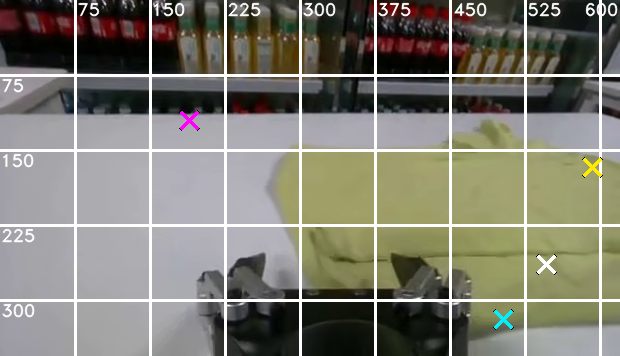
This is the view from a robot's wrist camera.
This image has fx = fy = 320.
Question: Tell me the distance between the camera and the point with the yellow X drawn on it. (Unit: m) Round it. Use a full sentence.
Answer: The point with the yellow X drawn on it lies at roughly 0.47 m from the camera.

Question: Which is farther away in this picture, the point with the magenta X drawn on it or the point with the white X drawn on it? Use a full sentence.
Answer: Between the point with the magenta X drawn on it and the point with the white X drawn on it, the greater distance from the camera belongs to the point with the magenta X drawn on it.

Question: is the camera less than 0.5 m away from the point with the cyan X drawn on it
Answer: yes

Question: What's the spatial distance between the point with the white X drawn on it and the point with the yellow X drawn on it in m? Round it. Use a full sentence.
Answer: Between the point with the white X drawn on it and the point with the yellow X drawn on it, the distance is 0.30 m.

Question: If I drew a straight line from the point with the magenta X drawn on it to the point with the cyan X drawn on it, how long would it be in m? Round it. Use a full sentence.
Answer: The distance of the point with the magenta X drawn on it from the point with the cyan X drawn on it is about 0.45 m.

